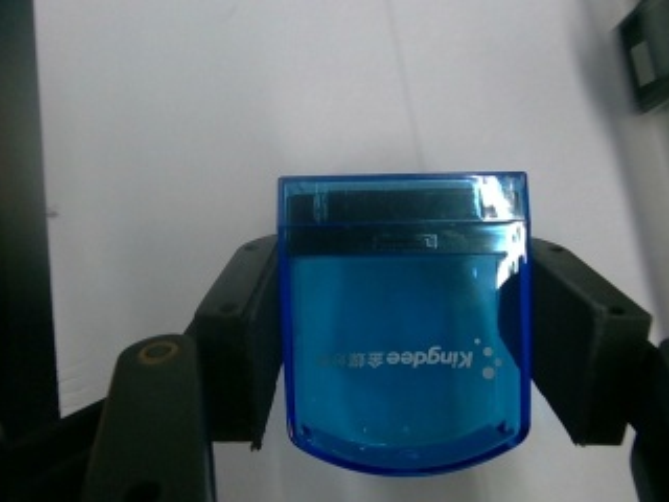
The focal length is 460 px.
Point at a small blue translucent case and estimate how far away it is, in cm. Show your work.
Pixel: (404, 268)
Opposite edges: (402, 177), (408, 474)
Size in pixels = √((408 − 402)² + (474 − 177)²) = 297 px
Actual size ≈ 5.0 cm
Depth = focal length × actual size ÷ size in pixels = 460 × 5.0 ÷ 297 = 7.7 cm
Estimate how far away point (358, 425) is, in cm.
7.7
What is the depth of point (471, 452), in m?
0.076
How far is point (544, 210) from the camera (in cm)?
13.1
